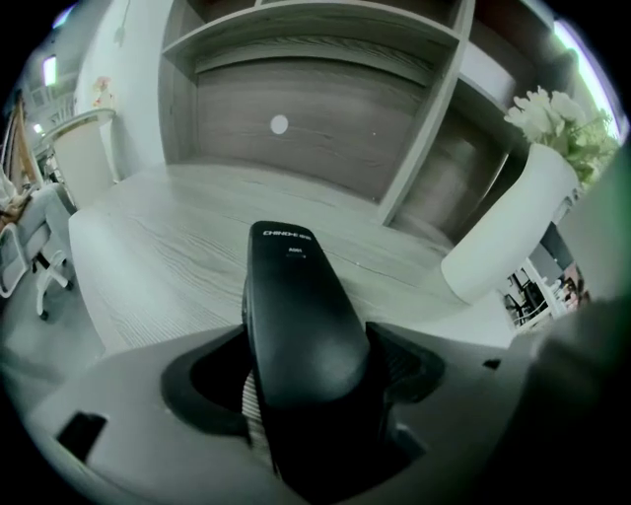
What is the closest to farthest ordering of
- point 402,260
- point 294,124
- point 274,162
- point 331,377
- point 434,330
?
point 331,377, point 434,330, point 402,260, point 294,124, point 274,162

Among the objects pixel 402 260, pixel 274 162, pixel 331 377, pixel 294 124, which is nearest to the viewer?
pixel 331 377

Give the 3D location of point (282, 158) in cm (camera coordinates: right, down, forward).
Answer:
(-8.7, -25.1, 35.6)

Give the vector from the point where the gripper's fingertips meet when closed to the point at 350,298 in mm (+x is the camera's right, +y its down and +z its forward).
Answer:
(25, -10, 24)

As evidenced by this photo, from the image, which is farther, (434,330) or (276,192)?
(276,192)

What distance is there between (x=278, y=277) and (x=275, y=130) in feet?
1.301

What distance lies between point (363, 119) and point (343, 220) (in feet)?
0.793

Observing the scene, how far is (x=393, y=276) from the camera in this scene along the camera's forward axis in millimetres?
166

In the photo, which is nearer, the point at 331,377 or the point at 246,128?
the point at 331,377

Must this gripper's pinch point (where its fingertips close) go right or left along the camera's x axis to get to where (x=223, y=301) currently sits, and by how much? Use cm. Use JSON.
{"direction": "left", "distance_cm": 8.3}

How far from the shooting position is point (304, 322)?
0.276 ft

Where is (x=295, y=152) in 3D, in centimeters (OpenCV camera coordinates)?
(-5.0, -25.5, 33.8)

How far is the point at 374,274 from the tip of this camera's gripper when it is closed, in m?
0.084

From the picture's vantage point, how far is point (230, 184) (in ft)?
0.814

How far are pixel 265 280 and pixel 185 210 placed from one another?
0.192 meters

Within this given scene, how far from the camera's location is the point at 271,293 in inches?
3.64

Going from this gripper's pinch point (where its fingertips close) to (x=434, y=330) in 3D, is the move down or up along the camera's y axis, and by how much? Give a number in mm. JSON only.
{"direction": "down", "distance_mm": 30}

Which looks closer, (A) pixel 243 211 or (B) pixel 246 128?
(A) pixel 243 211

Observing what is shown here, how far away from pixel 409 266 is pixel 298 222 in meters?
0.167

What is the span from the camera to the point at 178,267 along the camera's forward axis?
0.378ft

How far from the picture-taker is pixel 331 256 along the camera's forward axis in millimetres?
169

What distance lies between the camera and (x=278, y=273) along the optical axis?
0.101 m

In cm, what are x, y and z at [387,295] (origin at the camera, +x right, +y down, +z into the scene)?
(7.7, 4.6, 14.5)

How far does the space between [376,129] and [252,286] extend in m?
0.373

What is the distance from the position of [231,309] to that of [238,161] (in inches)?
16.54

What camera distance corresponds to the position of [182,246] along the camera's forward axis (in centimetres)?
13.3

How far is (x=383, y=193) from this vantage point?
33.3 centimetres
